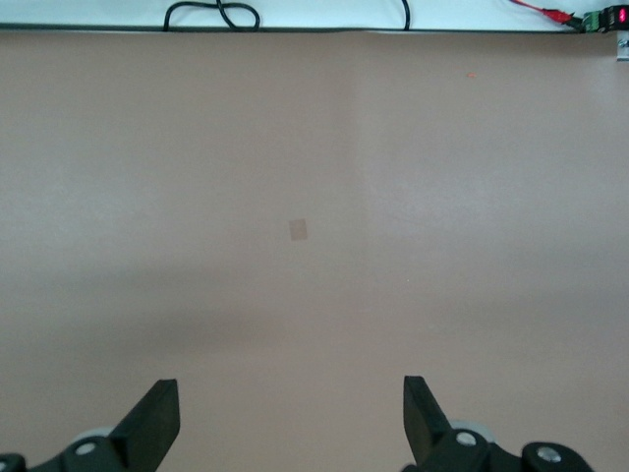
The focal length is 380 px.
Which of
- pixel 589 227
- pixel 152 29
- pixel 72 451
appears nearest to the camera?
pixel 72 451

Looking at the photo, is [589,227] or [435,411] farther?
[589,227]

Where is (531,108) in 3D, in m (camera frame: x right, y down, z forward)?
(0.313, -0.193, 0.554)

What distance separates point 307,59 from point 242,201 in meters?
0.219

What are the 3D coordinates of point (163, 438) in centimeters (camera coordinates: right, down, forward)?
(-5.5, 7.1, 13.5)

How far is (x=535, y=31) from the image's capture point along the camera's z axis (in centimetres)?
54.8

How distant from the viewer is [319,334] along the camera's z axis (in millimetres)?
555

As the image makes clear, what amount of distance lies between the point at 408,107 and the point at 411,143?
5.0 cm

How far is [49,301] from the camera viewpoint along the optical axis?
53.1 cm

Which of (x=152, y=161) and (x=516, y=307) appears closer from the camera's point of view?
(x=152, y=161)

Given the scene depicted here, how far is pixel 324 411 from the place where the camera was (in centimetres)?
56.3

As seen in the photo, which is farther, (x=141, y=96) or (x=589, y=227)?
(x=589, y=227)

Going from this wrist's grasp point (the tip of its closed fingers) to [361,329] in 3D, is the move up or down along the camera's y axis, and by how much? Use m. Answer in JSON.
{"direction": "down", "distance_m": 0.069}

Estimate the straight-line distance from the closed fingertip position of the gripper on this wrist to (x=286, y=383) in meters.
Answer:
0.421

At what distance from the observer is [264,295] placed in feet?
1.796

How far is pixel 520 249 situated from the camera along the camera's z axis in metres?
0.565

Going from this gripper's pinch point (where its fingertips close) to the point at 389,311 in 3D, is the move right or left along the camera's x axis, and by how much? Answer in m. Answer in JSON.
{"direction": "right", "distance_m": 0.116}

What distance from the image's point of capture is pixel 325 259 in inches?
21.63

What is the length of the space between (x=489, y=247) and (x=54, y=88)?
2.145ft

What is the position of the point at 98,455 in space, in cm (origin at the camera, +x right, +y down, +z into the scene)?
(-5.8, 5.7, 10.0)

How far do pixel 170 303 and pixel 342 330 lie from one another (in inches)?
9.84

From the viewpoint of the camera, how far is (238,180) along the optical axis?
0.536 m

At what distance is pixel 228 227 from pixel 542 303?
480 mm

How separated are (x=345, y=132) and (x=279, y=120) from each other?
9.4 cm

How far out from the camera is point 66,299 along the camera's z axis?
0.532 metres

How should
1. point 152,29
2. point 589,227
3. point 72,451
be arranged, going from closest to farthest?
1. point 72,451
2. point 152,29
3. point 589,227

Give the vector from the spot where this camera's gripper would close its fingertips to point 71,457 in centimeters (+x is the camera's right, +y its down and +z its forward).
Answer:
(-5.5, -0.5, -6.4)
